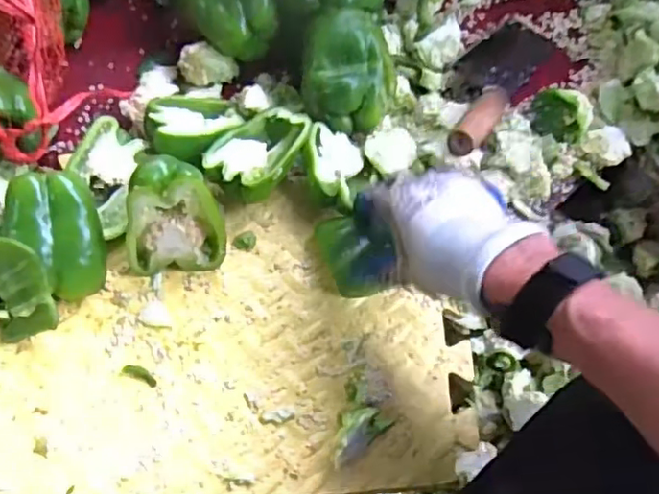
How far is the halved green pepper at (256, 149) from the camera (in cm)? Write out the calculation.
Edge pixels: (302, 114), (228, 197)
Real size ≈ 9.7 cm
Size in pixels = √((302 - 228)² + (197 - 114)²) = 111 px
Focal length ≈ 600 px
Depth = focal length · real size / size in pixels = 600 · 9.7 / 111 = 52.4 cm
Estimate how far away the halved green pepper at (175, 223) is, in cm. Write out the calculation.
Edge pixels: (153, 155), (153, 275)
Real size ≈ 9.5 cm
Size in pixels = 275 - 155 = 120 px
Depth = focal length · real size / size in pixels = 600 · 9.5 / 120 = 47.5 cm
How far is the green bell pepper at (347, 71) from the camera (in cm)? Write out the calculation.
Edge pixels: (350, 7), (350, 136)
Real size ≈ 11.4 cm
Size in pixels = 136 - 7 = 129 px
Depth = focal length · real size / size in pixels = 600 · 11.4 / 129 = 53.0 cm
